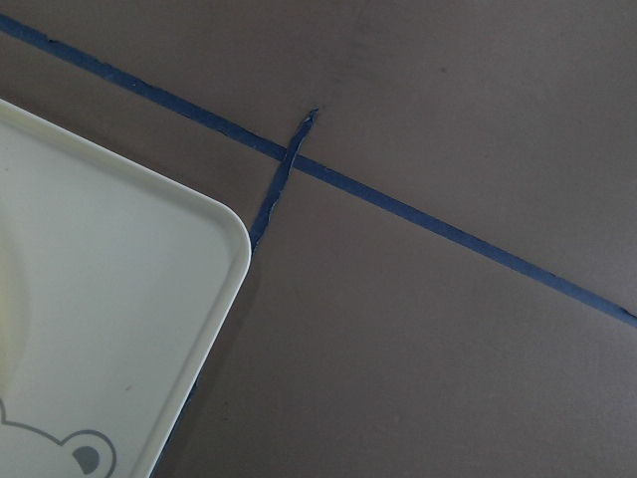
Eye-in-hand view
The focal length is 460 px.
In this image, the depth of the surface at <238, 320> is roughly 30.3 centimeters.
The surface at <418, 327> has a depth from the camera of 32.9 centimeters.
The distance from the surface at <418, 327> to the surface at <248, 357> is 12.1 centimeters.
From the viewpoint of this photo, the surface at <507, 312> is 34.4 centimeters away.
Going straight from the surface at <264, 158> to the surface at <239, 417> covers 17.1 centimeters.
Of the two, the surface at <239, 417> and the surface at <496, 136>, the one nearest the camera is the surface at <239, 417>.
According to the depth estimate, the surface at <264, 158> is 31.3 centimeters from the camera.
